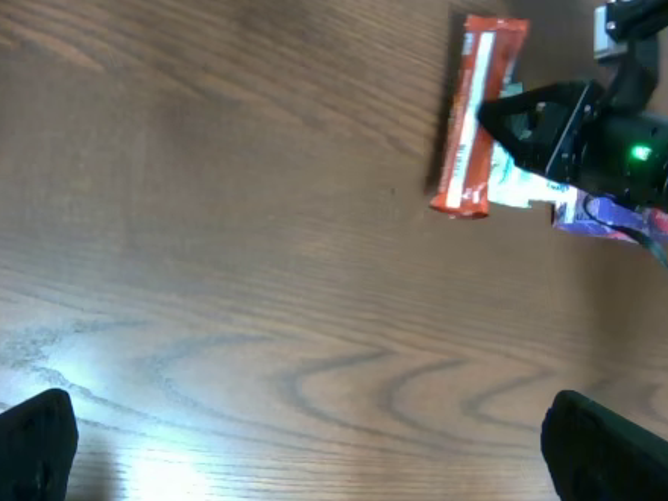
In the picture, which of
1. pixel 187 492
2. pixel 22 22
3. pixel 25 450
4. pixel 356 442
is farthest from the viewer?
pixel 356 442

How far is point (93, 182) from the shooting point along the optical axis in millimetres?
359

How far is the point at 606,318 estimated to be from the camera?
0.56m

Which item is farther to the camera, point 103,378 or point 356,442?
point 356,442

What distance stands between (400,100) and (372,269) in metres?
0.16

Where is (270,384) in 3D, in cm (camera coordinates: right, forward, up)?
(-5.4, 41.5, -11.3)

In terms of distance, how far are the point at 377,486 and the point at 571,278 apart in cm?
29.3

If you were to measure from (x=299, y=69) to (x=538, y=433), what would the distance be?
43.3cm

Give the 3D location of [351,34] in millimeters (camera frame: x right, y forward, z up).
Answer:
(15, 435, 192)

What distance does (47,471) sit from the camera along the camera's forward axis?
0.292ft

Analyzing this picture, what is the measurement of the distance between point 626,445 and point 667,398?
63.8cm

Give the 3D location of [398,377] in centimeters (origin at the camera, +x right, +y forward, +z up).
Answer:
(5.9, 46.0, -11.7)

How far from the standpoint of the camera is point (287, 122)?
41.5cm

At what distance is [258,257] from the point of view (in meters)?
0.41

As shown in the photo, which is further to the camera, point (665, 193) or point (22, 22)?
point (22, 22)

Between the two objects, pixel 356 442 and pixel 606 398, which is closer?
pixel 356 442

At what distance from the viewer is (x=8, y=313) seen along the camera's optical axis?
1.117 feet

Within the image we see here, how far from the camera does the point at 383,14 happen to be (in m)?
0.45

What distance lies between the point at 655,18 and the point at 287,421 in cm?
39.6

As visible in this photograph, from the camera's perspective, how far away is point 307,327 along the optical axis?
1.397 ft

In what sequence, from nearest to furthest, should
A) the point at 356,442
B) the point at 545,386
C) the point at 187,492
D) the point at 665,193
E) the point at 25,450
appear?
1. the point at 25,450
2. the point at 665,193
3. the point at 187,492
4. the point at 356,442
5. the point at 545,386

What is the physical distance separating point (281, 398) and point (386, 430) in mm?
107

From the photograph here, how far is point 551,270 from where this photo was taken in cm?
52.5
